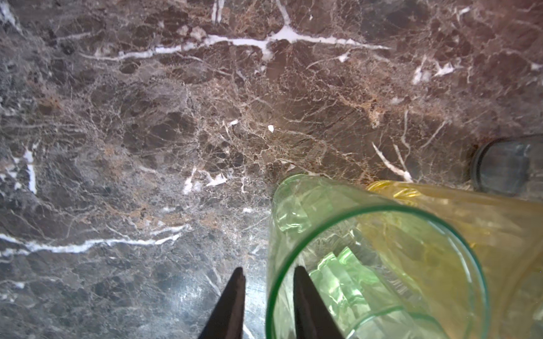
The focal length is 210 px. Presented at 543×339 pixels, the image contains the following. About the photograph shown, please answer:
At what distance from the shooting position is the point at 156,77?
0.633 ft

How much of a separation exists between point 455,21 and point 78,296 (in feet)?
1.504

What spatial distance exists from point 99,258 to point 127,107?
0.145 meters

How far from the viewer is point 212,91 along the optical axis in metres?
0.198

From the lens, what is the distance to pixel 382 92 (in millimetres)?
209

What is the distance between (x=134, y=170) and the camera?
203 millimetres

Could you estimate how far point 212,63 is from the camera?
19.5 cm

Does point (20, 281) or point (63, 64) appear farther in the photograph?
point (20, 281)

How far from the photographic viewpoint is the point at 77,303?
215mm

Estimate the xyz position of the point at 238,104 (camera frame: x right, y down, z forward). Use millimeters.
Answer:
(-33, -59, 201)

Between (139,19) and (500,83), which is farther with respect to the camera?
(500,83)

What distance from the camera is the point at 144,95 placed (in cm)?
19.4

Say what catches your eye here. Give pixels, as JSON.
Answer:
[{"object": "tall green glass", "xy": [378, 269]}]

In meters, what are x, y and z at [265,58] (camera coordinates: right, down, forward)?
(-0.006, -0.100, 0.197)

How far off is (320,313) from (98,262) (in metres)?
0.242

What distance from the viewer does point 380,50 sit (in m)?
0.203

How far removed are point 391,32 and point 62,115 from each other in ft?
1.069
